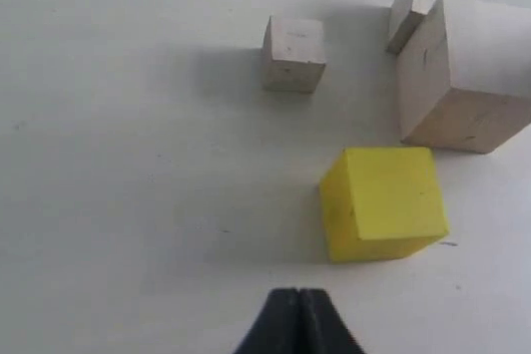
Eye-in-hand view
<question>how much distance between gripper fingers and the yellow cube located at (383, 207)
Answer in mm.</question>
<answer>183 mm</answer>
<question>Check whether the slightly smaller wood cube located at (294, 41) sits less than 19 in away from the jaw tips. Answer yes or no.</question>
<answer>Yes</answer>
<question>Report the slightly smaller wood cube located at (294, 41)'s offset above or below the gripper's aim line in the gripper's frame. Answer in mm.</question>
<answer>50 mm up</answer>
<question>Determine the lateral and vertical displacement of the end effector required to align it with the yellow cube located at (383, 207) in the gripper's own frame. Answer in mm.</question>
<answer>49 mm to the right / 39 mm down</answer>
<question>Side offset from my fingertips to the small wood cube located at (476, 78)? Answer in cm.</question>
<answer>11.5 cm to the right</answer>
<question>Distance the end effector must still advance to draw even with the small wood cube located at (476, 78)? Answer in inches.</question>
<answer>9.1 in</answer>
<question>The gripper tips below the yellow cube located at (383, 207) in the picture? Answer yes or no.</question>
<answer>Yes</answer>
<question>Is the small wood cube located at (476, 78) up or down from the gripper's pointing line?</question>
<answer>Up</answer>
